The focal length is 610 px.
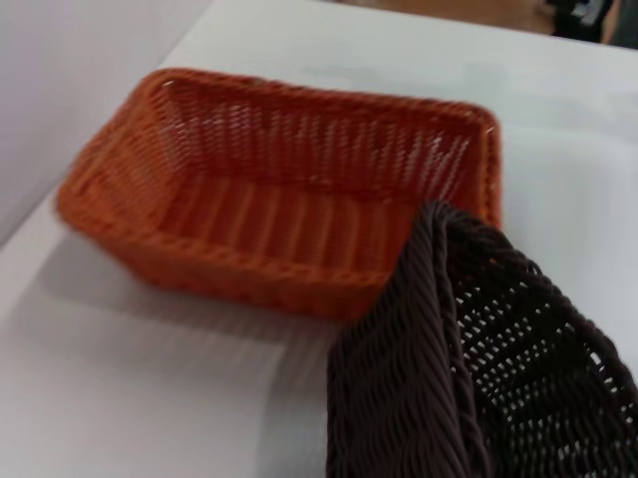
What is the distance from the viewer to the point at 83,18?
1.834 feet

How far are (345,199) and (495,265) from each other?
0.652 ft

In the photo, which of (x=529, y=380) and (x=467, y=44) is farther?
(x=467, y=44)

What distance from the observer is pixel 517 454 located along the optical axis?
1.333ft

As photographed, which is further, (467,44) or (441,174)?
(467,44)

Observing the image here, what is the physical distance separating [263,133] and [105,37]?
0.628 feet

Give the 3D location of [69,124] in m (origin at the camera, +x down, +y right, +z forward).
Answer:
(-0.112, -0.232, 0.585)

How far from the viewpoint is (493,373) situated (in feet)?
1.418

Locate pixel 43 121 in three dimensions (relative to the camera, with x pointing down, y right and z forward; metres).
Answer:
(-0.107, -0.240, 0.548)

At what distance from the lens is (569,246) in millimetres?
546

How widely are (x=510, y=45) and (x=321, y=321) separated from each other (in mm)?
498

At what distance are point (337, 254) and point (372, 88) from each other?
26.4 centimetres

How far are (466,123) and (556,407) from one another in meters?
0.242

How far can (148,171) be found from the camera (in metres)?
0.531

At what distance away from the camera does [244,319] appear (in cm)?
48.5

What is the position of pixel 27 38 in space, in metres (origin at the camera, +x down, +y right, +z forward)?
(-0.165, -0.230, 0.496)

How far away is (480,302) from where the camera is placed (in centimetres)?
42.7

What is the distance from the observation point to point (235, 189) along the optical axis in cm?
58.1

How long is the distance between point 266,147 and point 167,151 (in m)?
0.090

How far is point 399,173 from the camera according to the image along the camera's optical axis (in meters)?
0.559

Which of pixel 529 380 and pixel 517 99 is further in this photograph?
pixel 517 99
